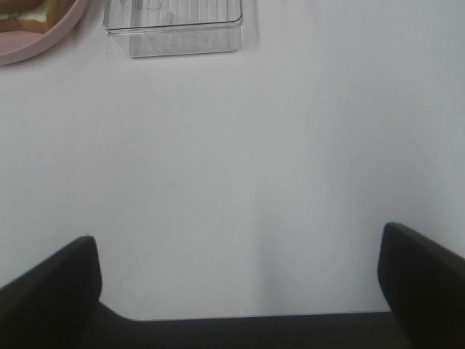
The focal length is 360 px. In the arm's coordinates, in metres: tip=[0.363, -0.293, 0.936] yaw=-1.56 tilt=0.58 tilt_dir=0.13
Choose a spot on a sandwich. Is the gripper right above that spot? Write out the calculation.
Sandwich: at (25, 13)
Going straight down, the gripper lands at: (244, 244)
Error right in the image ≈ -0.226 m
Error up in the image ≈ 0.235 m
Image right, in the arm's axes = (cos(yaw), sin(yaw)) = (cos(-1.56), sin(-1.56)) = (0.011, -1.000)
Image up, in the arm's axes = (-sin(yaw), cos(yaw)) = (1.000, 0.011)
Move = error right × image right + error up × image up = -0.226 × (0.011, -1.000) + 0.235 × (1.000, 0.011) = (0.233, 0.229) m
Target = tip + move = (0.363, -0.293) + (0.233, 0.229) = (0.596, -0.064) m
Length of the move = √(0.233² + 0.229²) = 0.327 m
Lined up (within 0.02 m)? 0.327 ≥ 0.02, so no
